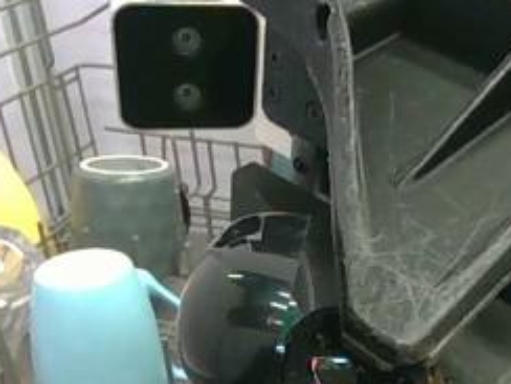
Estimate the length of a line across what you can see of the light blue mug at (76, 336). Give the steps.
Real size: about 7.6 cm
Edge pixels: (32, 336), (160, 336)
Apparent size = 160 - 32 = 128 px
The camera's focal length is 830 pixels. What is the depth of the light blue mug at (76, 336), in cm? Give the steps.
Distance = focal length * real size / apparent size = 830 * 7.6 / 128 = 49.3 cm
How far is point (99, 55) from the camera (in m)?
0.850
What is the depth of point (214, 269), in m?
0.108
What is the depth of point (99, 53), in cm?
84.9
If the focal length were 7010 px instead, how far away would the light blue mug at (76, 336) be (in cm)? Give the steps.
Distance = focal length * real size / apparent size = 7010 * 7.6 / 128 = 416.2 cm
